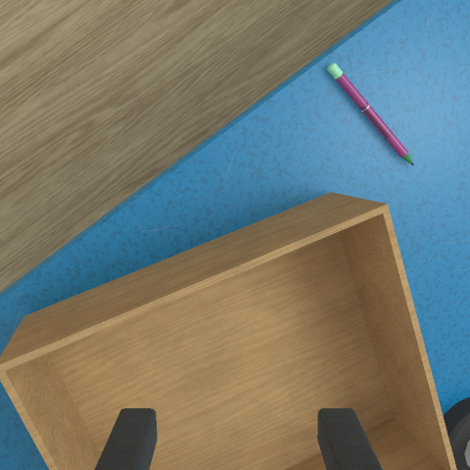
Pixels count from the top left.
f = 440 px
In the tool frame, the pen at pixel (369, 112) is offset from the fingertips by 10.7 cm to the right, 9.4 cm up and 27.7 cm forward.
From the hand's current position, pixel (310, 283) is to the right.
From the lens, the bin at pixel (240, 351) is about 37.5 cm away.
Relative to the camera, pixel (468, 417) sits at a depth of 41.7 cm.
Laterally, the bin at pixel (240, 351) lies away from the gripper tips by 0.6 cm to the right.
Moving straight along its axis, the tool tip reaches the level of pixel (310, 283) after 27.4 cm.
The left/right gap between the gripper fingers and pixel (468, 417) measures 22.2 cm to the right.
